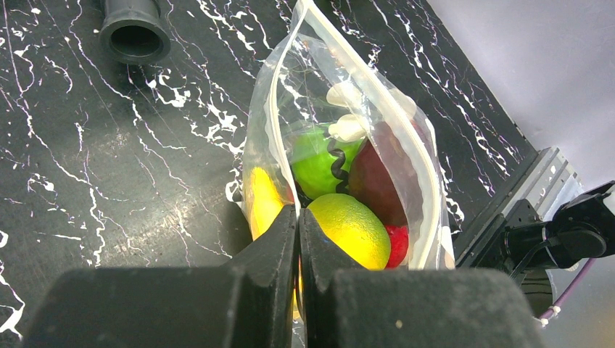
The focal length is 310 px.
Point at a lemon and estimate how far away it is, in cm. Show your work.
Location: (351, 225)
Opposite edges: (321, 195), (387, 261)
Span in the image = √((387 − 321)² + (261 − 195)²) = 93 px
Physical span ≈ 6.9 cm
Distance from the camera = focal length × physical span / span in the image = 310 × 6.9 / 93 = 23.0 cm
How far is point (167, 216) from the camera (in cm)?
28.0
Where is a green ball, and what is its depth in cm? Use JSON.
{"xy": [323, 156], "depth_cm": 25.3}
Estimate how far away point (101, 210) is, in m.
0.26
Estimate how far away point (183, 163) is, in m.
0.30
